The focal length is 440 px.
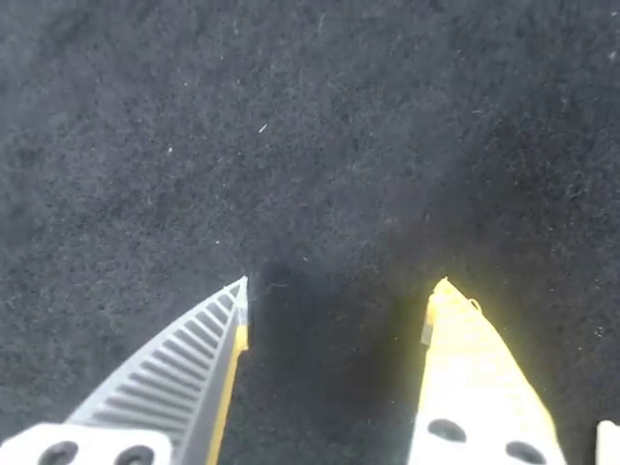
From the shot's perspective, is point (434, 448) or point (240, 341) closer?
point (434, 448)

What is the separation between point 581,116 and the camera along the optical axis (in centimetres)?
12.6

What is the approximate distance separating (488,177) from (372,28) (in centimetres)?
5.4

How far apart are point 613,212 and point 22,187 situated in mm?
171

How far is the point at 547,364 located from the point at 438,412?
0.292ft

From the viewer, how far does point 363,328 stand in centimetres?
13.7

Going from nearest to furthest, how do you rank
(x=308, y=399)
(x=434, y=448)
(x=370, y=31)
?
(x=434, y=448) → (x=370, y=31) → (x=308, y=399)

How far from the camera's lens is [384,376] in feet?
0.464

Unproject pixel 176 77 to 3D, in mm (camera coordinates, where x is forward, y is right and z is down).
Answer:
(117, -32, -40)

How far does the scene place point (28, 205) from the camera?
0.123 meters

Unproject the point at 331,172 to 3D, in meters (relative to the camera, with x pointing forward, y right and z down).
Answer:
(0.126, 0.010, -0.015)

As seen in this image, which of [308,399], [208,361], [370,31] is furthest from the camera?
[308,399]

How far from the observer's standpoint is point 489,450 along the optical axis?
0.069m

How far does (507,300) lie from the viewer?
138 millimetres

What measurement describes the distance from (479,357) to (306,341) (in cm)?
5.7

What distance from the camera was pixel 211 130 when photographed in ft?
0.397

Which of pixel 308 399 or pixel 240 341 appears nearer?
pixel 240 341

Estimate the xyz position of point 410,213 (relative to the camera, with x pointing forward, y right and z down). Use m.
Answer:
(0.130, 0.033, -0.004)

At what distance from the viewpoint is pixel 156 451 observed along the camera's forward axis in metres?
0.068

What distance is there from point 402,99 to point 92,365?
4.74 inches

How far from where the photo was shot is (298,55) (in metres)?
0.118

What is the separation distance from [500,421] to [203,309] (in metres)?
0.069

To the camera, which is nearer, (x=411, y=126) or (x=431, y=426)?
(x=431, y=426)
